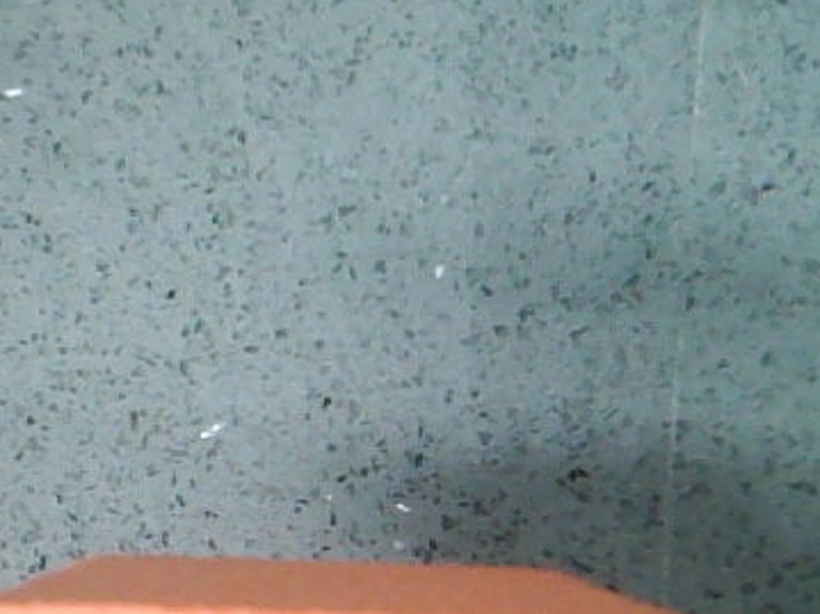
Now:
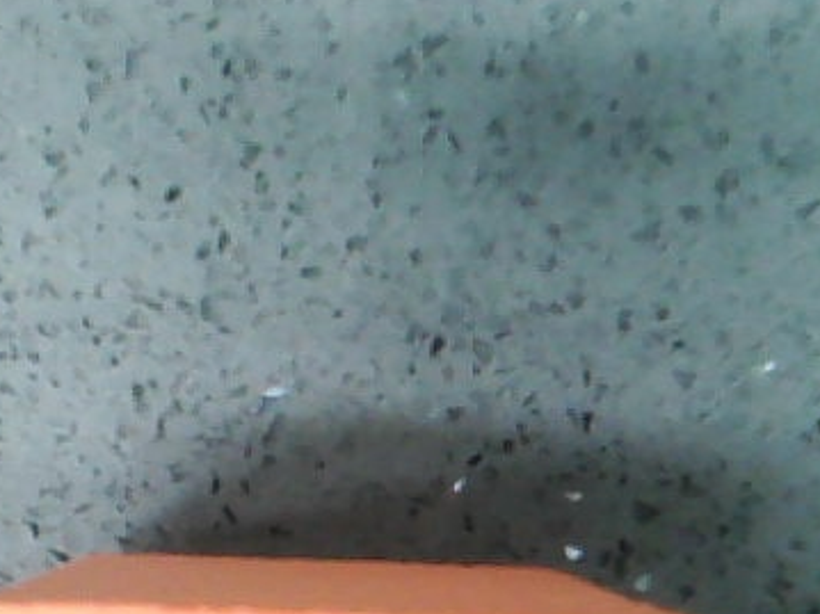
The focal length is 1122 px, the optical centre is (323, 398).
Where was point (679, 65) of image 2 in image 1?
[507, 235]
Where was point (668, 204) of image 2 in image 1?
[489, 324]
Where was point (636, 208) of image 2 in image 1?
[468, 325]
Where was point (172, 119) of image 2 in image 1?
[178, 248]
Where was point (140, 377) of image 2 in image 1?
[136, 408]
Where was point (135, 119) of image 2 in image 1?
[155, 246]
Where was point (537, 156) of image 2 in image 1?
[407, 287]
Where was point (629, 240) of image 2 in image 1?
[461, 346]
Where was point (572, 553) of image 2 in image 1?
[398, 546]
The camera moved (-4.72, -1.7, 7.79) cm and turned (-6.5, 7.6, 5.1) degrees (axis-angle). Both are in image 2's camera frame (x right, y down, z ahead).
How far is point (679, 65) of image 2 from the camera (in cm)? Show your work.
Match in image 1: (507, 235)
Lens distortion: small
Corrected for the turn = (507, 235) rotated by (6.5, -7.6, -5.1) degrees = (338, 96)
Disparity in x = 338 − 679 = -341 px
Pixels from centre = 338 − 323 = 15 px
Depth = (focal length × move right − pixels from centre × move ahead) ÷ disparity = (1122 × (-4.72) − 15 × 7.79) ÷ (-341) = (-5295.84 − 116.85) ÷ (-341) = -5412.69 ÷ (-341) = 15.9 cm
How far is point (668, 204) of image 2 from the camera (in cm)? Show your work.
Match in image 1: (489, 324)
Lens distortion: small
Corrected for the turn = (489, 324) rotated by (6.5, -7.6, -5.1) degrees = (327, 188)
Disparity in x = 327 − 668 = -341 px
Pixels from centre = 327 − 323 = 4 px
Depth = (focal length × move right − pixels from centre × move ahead) ÷ disparity = (1122 × (-4.72) − 4 × 7.79) ÷ (-341) = (-5295.84 − 31.16) ÷ (-341) = -5327 ÷ (-341) = 15.6 cm
